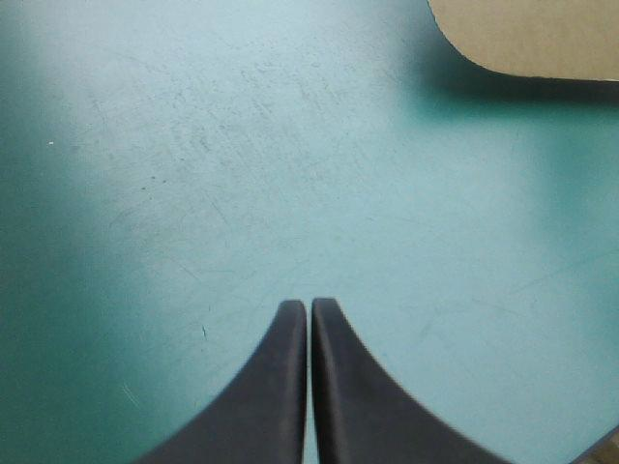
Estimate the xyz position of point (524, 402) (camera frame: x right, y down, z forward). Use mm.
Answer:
(132, 117, 291)

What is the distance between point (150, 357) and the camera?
304 mm

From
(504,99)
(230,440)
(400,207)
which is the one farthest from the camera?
(504,99)

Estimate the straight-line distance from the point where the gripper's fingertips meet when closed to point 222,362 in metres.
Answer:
0.202

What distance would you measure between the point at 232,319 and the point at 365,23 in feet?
1.361

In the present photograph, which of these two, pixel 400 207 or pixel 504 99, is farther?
pixel 504 99

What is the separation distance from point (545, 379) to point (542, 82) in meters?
0.331

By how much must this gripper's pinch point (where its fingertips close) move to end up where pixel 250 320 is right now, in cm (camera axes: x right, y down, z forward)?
(-3.8, 4.4, 20.2)

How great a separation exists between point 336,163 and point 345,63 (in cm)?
16.1

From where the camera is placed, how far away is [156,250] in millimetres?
356

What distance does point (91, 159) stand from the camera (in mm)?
416

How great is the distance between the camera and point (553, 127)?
1.513 feet

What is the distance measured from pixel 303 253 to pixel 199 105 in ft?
0.666

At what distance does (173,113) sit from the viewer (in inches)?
18.13

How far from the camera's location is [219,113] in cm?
46.3

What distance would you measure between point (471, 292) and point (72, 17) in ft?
1.746

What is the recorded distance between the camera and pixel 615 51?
413 mm

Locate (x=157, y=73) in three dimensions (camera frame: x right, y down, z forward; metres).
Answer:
(-0.155, -0.140, 0.502)

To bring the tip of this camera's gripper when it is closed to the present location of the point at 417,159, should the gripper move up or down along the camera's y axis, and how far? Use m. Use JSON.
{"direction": "up", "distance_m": 0.075}

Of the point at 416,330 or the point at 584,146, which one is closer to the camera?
the point at 416,330

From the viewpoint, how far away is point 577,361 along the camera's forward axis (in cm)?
30.8

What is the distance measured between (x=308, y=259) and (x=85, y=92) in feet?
0.965

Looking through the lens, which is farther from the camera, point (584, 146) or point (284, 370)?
point (584, 146)

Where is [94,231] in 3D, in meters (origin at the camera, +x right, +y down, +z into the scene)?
(-0.161, 0.018, 0.366)

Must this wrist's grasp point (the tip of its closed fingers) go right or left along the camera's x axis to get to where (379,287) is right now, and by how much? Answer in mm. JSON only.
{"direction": "right", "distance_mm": 51}

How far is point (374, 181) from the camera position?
409mm

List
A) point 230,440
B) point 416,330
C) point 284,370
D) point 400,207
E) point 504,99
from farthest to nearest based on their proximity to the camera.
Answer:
1. point 504,99
2. point 400,207
3. point 416,330
4. point 284,370
5. point 230,440
